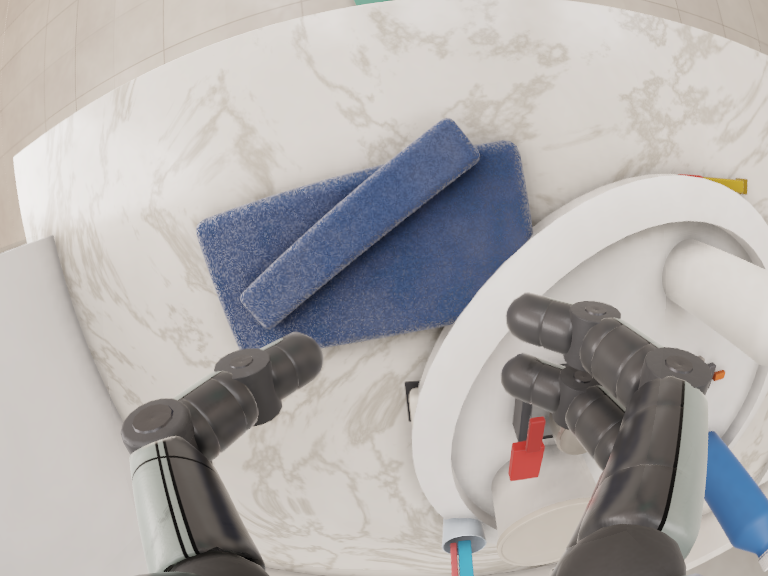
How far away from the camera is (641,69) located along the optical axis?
0.917ft

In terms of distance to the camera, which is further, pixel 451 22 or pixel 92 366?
pixel 92 366

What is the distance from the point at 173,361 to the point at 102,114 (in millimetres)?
373

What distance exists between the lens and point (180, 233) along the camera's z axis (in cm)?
39.2

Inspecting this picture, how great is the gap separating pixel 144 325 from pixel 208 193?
23.4cm

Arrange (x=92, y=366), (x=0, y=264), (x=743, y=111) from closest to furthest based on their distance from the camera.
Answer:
(x=743, y=111)
(x=0, y=264)
(x=92, y=366)

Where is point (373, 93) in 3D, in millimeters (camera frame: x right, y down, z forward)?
(-11, -196, 325)

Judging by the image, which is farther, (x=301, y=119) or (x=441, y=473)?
(x=441, y=473)

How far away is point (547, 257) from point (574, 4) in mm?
290

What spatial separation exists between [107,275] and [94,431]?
293 mm

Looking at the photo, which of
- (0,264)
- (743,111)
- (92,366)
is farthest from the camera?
(92,366)

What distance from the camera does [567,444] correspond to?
0.330 meters

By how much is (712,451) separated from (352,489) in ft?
2.067

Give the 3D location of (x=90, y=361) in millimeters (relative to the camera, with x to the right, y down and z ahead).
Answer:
(-521, 131, 478)

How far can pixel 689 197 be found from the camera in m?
0.287

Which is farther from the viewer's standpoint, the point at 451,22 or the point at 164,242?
the point at 164,242

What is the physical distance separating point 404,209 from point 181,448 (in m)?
0.276

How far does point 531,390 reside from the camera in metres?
0.108

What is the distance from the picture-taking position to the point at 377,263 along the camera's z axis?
355 millimetres

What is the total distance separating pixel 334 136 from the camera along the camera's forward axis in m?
0.343

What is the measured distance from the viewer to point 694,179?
0.937 ft

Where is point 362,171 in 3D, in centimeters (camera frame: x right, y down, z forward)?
(-2.1, -11.2, 33.2)

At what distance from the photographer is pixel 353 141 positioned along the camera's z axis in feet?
1.128
